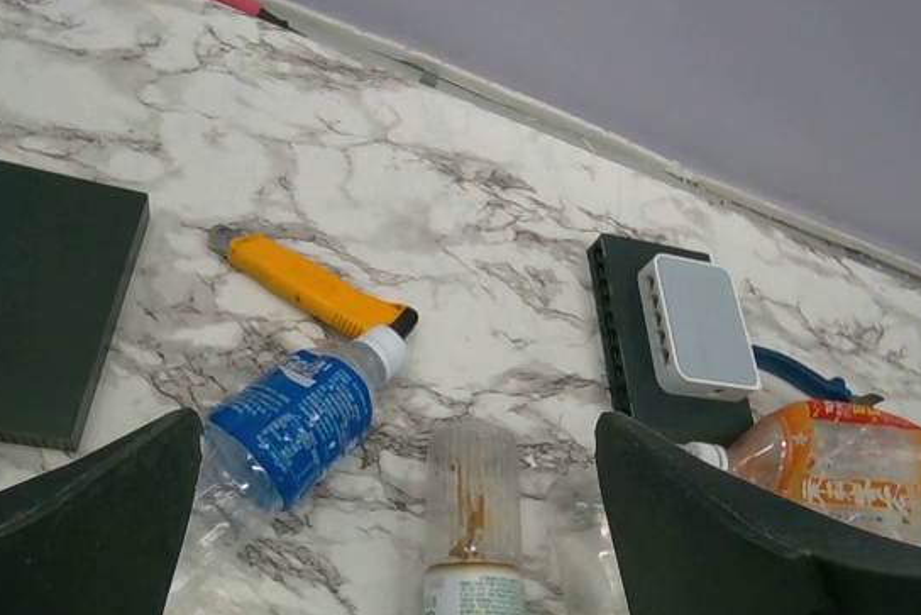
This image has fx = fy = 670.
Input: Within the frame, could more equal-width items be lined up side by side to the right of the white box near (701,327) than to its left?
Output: no
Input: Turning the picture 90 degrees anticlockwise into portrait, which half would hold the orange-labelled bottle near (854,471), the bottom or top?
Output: top
